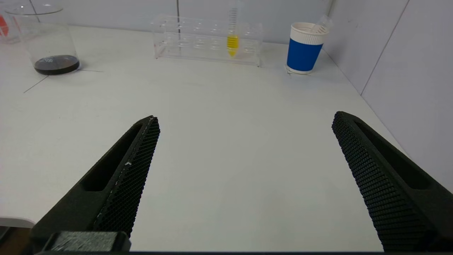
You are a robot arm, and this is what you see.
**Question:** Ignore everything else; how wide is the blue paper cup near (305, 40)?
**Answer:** Roughly 2.5 inches

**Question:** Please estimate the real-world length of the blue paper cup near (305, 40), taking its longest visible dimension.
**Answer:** Roughly 4.4 inches

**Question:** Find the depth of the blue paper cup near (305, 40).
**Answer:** Roughly 17.8 inches

